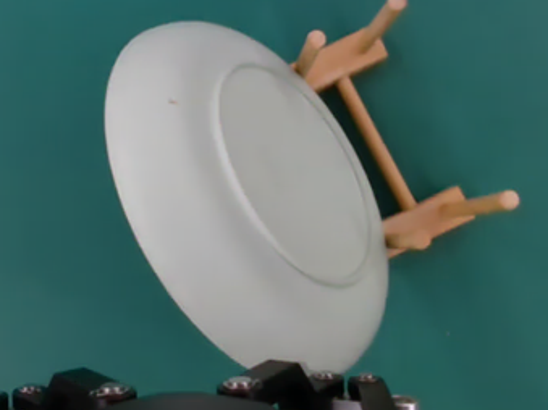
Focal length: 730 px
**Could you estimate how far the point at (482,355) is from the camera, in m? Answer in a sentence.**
The camera sees the point at (482,355) at a depth of 0.475 m.

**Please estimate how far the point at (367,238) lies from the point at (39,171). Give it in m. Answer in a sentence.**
The straight-line distance between the point at (367,238) and the point at (39,171) is 0.212 m.

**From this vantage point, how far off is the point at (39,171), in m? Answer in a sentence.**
The distance from the camera to the point at (39,171) comes out to 0.456 m.

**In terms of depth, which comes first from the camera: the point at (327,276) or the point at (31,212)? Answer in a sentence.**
Weighing the point at (327,276) against the point at (31,212) for camera distance, the nearer is the point at (327,276).

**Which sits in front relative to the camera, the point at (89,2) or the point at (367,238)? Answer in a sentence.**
Of the point at (89,2) and the point at (367,238), nearest the camera position is the point at (367,238).

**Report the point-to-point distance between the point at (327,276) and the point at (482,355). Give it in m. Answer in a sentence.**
The distance separating the point at (327,276) and the point at (482,355) is roughly 0.179 m.

